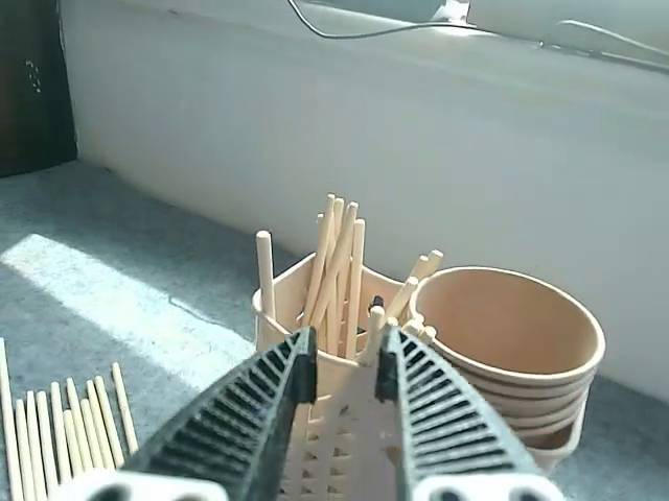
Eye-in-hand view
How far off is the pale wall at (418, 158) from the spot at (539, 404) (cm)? 32.1 cm
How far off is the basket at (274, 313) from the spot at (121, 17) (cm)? 52.9 cm
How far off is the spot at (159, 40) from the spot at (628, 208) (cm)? 52.5 cm
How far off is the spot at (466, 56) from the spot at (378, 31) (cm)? 7.4 cm
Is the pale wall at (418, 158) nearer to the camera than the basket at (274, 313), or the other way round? the basket
